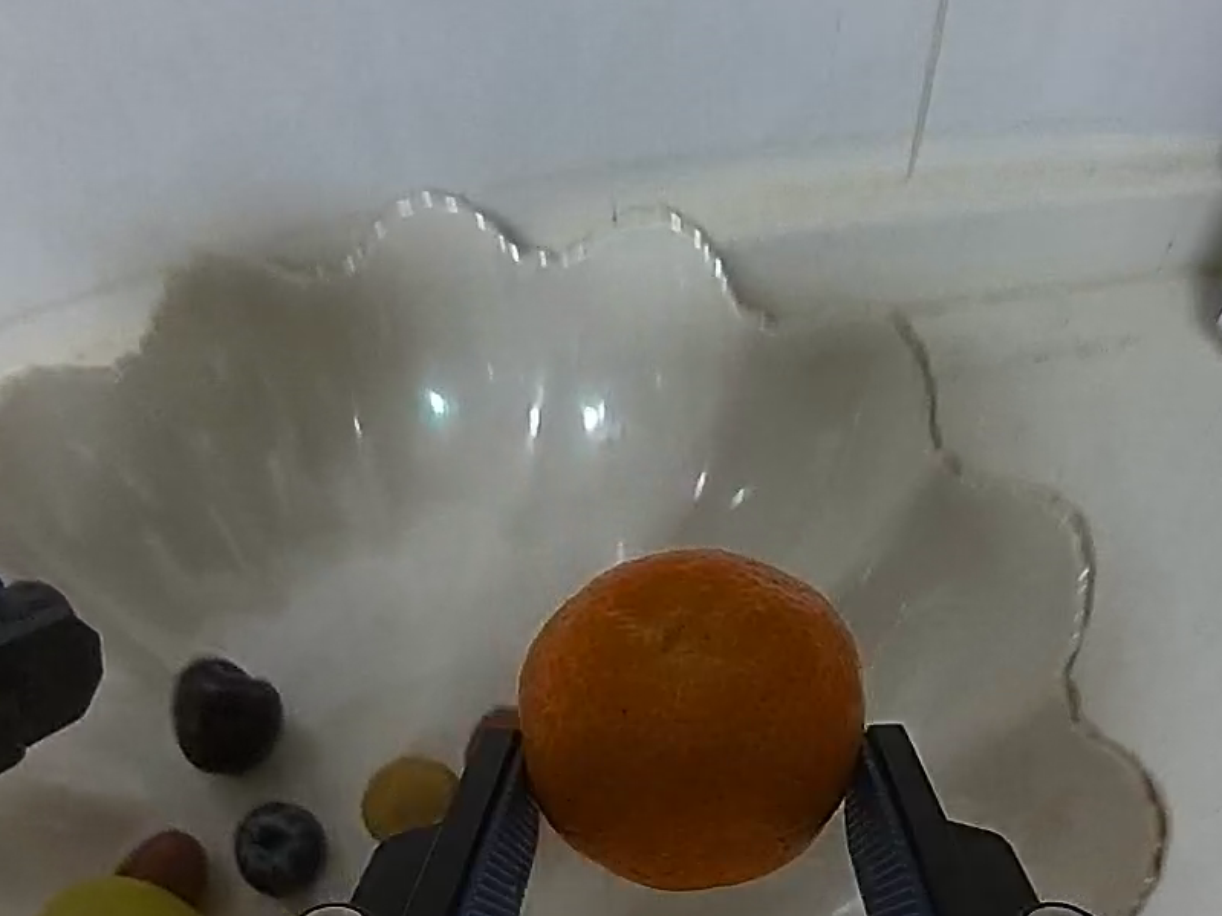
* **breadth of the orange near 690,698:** 4.1 centimetres.
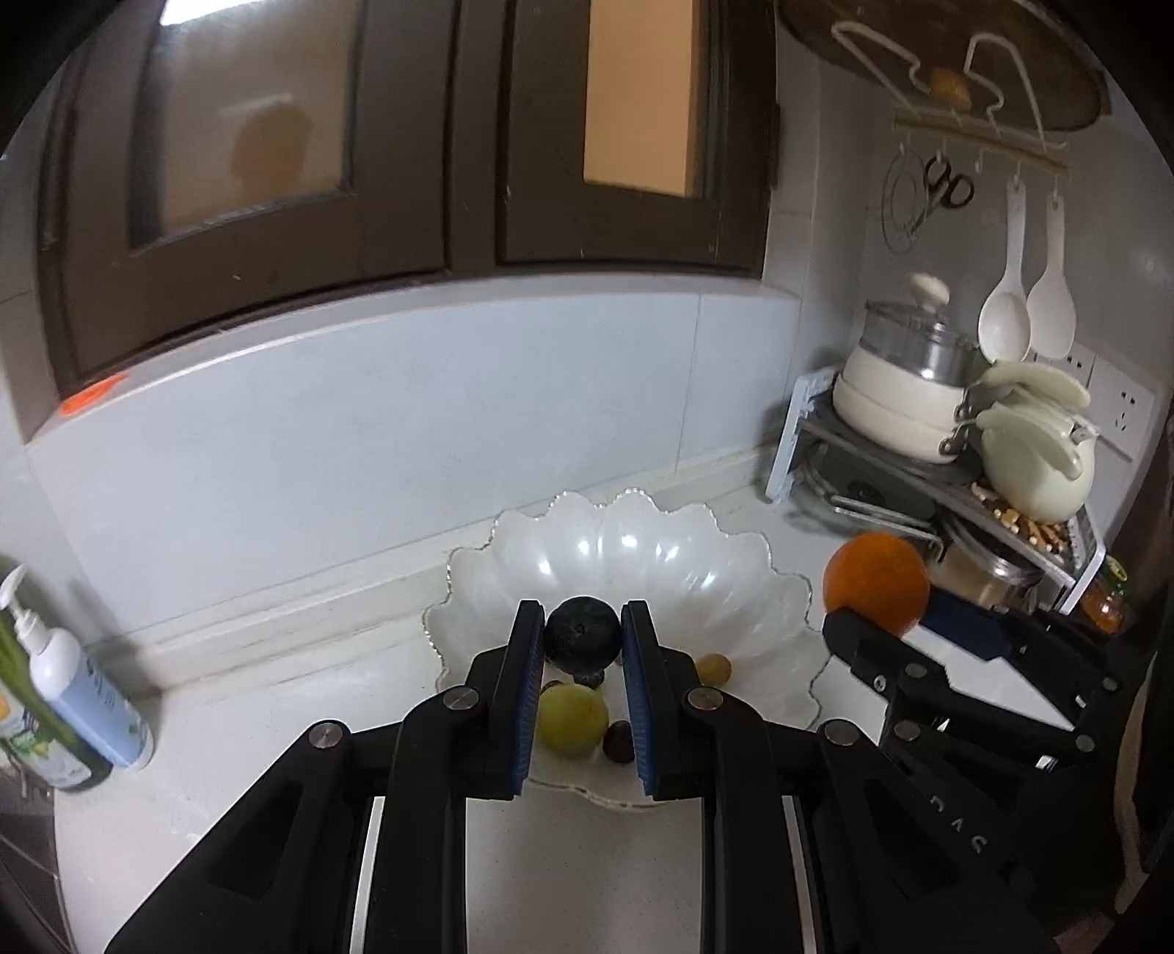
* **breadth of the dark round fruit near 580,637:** 2.2 centimetres.
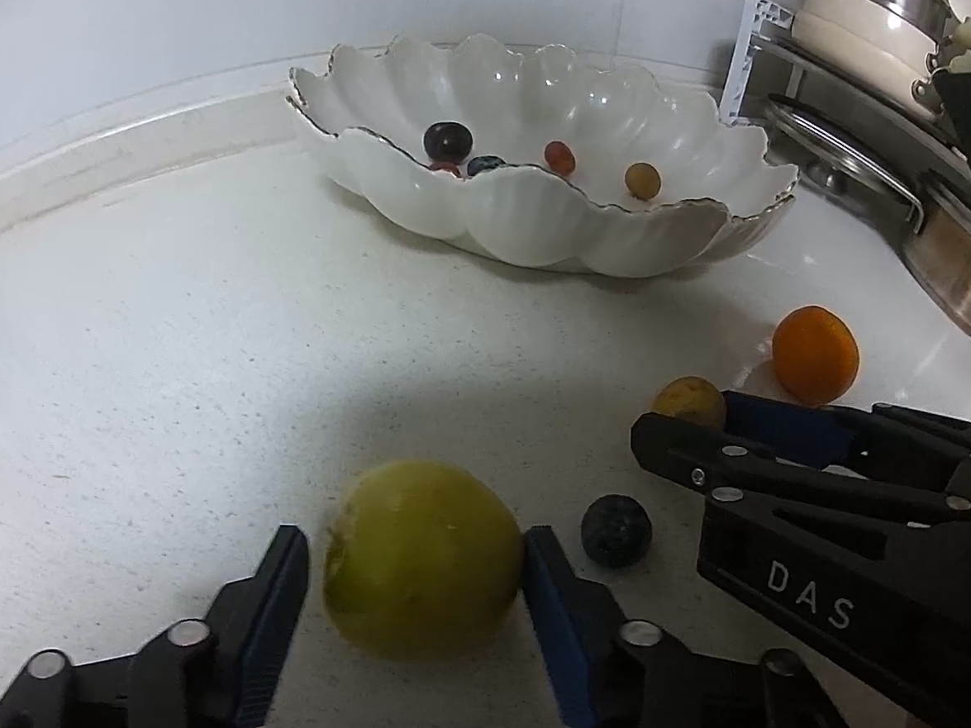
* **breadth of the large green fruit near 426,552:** 4.3 centimetres.
